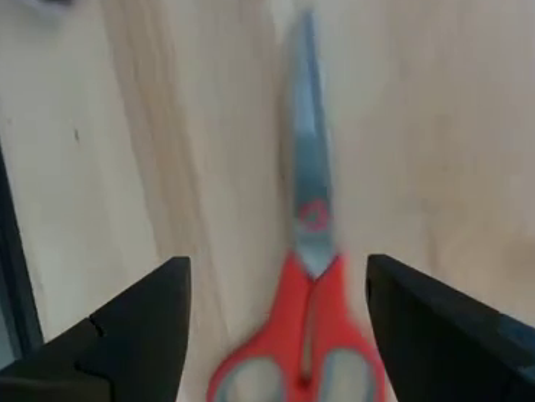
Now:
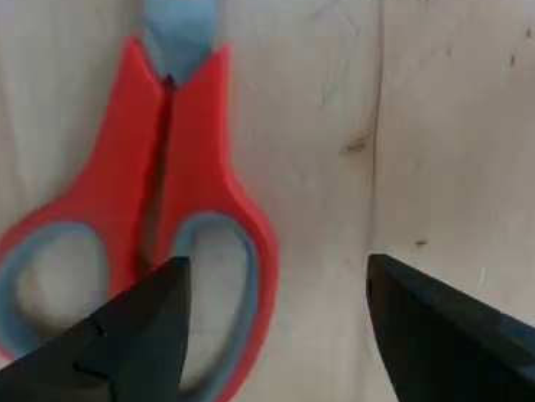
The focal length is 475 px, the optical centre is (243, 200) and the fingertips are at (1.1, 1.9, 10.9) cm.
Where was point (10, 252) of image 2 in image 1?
[224, 376]
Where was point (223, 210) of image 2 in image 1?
[348, 346]
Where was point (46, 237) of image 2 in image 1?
[244, 365]
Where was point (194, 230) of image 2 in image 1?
[332, 358]
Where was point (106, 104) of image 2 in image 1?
[276, 289]
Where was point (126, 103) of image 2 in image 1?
[287, 287]
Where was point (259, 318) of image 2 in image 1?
out of view
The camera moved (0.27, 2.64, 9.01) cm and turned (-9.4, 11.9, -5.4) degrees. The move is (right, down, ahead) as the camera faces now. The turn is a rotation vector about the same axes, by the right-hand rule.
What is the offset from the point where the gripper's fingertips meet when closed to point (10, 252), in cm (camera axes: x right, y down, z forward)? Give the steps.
Same point in image 1: (224, 376)
Lens distortion: small
Corrected for the turn = (224, 376) rotated by (9.4, -11.9, 5.4) degrees = (113, 289)
Disparity in x = 113 - 10 = 103 px
Pixels from centre = 113 - 243 = -130 px
Depth = (focal length * move right - pixels from centre * move ahead) / disparity = (475 * 0.27 - (-130) * 9.01) / 103 = (128.25 - (-1171.3)) / 103 = 1299.55 / 103 = 12.6 cm
Right of the camera = (x - centre x) * depth / focal length = (10 - 243) * 12.6 / 475 = -6.2 cm
Down from the camera = (y - centre y) * depth / focal length = (252 - 200) * 12.6 / 475 = 1.4 cm
Offset = (right, down, depth) - fingertips = (-6.2, 1.4, 12.6) - (1.1, 1.9, 10.9) = (-7.3, -0.5, 1.7) cm
If I closed now, would that point be between the fingertips? no
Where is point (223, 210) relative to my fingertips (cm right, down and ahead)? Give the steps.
Same point in image 1: (348, 346)
Lens distortion: small
Corrected for the turn = (348, 346) rotated by (9.4, -11.9, 5.4) degrees = (236, 266)
Disparity in y = 266 - 210 = 56 px
Pixels from centre = 266 - 200 = 66 px
Depth = (focal length * move down - pixels from centre * move ahead) / disparity = (475 * 2.64 - 66 * 9.01) / 56 = (1254 - 594.66) / 56 = 659.34 / 56 = 11.8 cm
Right of the camera = (x - centre x) * depth / focal length = (223 - 243) * 11.8 / 475 = -0.5 cm
Down from the camera = (y - centre y) * depth / focal length = (210 - 200) * 11.8 / 475 = 0.2 cm
Offset = (right, down, depth) - fingertips = (-0.5, 0.2, 11.8) - (1.1, 1.9, 10.9) = (-1.6, -1.7, 0.9) cm
If I closed now, would that point be between the fingertips? maybe
